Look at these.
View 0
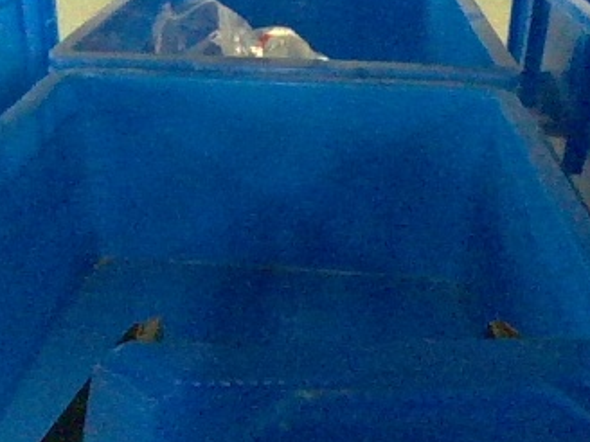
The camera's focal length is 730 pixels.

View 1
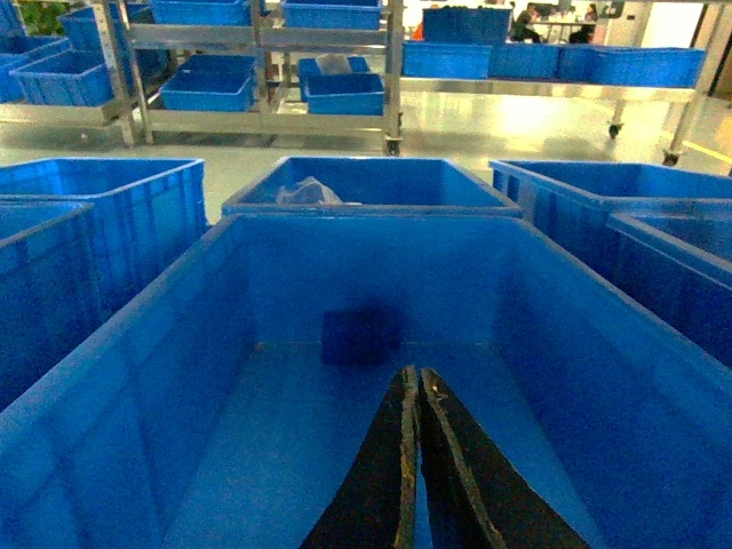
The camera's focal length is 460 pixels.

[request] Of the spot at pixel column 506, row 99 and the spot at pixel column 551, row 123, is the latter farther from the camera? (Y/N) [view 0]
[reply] Y
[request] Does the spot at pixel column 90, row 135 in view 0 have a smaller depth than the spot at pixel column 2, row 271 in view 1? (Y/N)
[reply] N
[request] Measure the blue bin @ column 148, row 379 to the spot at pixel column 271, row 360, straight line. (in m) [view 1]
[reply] 0.239 m
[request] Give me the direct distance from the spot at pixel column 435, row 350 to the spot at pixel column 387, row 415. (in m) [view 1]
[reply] 0.465 m
